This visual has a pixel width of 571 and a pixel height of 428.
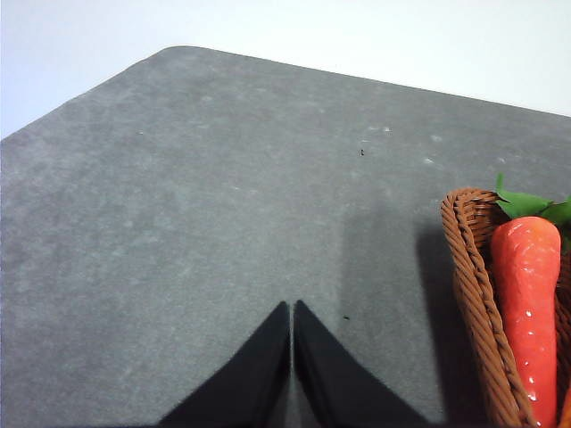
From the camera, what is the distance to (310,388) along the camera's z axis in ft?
0.283

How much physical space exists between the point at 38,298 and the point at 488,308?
0.263 metres

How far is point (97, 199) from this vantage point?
34.1 cm

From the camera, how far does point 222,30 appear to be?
2.336ft

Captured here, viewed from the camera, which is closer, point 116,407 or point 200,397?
point 200,397

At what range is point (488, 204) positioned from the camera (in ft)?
0.980

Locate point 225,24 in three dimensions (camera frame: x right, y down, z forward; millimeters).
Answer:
(-124, -328, 706)

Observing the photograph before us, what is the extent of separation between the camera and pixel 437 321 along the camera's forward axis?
0.285 metres

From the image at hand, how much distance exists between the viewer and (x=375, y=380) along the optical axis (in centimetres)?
8.2

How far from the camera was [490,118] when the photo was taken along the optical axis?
637 millimetres

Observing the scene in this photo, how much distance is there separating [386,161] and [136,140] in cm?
27.7

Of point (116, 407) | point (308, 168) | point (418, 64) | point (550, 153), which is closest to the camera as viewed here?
point (116, 407)

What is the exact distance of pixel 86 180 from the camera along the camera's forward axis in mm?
360

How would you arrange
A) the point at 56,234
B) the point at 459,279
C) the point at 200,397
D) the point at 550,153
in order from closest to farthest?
the point at 200,397, the point at 459,279, the point at 56,234, the point at 550,153

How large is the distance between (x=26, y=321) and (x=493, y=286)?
0.952 ft

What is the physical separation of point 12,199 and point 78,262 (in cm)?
9.9

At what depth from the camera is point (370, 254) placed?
333mm

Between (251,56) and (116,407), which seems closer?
(116,407)

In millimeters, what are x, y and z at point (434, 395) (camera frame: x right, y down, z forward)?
(80, 106, 238)

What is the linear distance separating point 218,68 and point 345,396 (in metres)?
0.661

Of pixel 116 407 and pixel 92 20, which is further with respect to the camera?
pixel 92 20

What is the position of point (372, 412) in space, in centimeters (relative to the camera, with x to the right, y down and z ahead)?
(1.3, 3.5, 7.1)

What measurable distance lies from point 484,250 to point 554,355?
87mm
